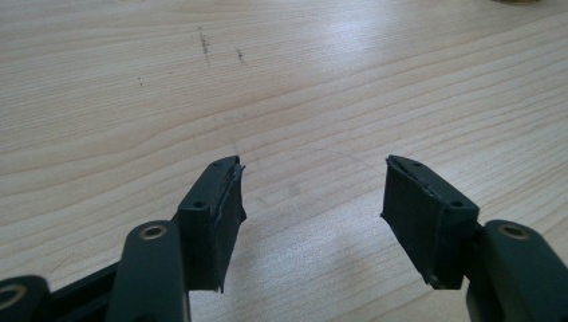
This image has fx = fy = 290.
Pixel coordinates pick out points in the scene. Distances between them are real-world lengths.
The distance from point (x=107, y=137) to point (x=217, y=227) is 4.6 inches.
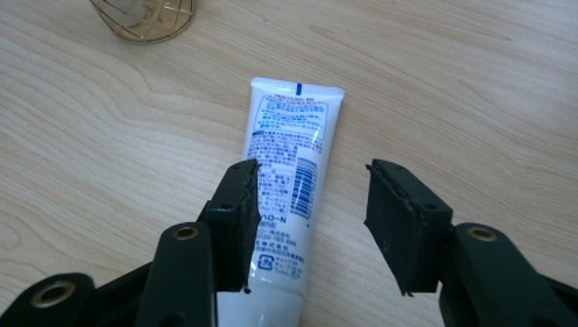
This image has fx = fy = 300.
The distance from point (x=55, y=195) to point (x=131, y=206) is 1.9 inches.
